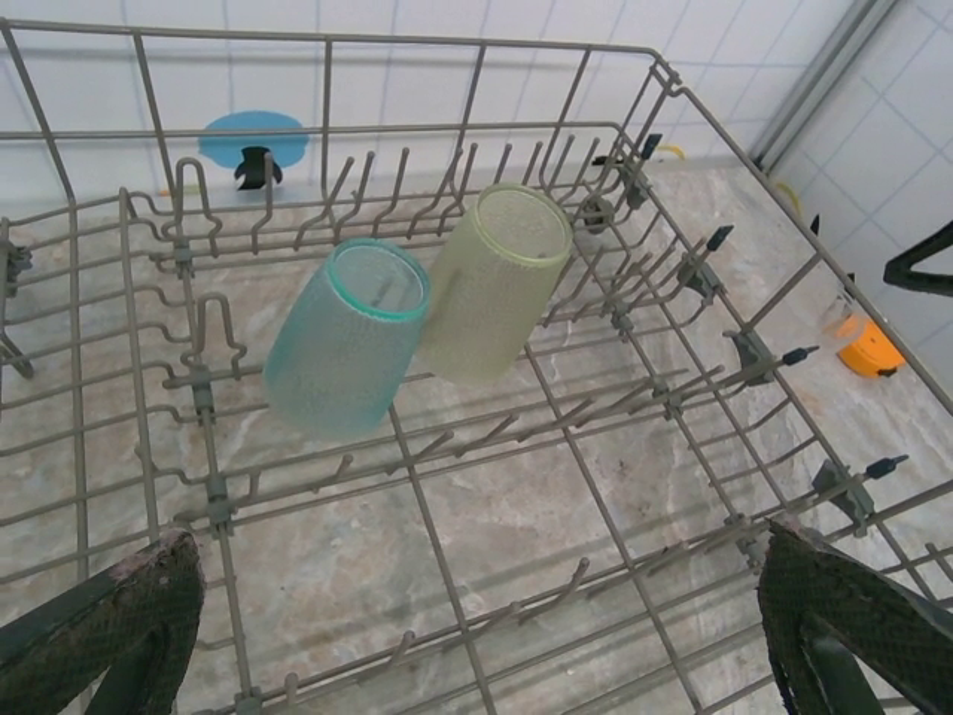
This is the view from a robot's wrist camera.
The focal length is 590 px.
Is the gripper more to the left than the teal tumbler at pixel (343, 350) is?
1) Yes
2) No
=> 2
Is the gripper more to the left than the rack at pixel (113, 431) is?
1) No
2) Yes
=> 1
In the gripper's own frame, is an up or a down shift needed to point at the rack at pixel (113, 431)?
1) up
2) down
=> 2
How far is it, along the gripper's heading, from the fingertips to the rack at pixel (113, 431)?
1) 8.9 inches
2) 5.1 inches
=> 1
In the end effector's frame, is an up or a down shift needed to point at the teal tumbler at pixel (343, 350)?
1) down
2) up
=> 1
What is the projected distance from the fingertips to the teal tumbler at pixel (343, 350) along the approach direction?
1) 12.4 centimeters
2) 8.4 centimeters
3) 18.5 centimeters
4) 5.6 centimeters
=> 3
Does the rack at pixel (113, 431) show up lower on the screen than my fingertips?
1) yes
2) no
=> 2
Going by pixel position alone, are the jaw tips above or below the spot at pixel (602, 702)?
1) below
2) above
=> 2
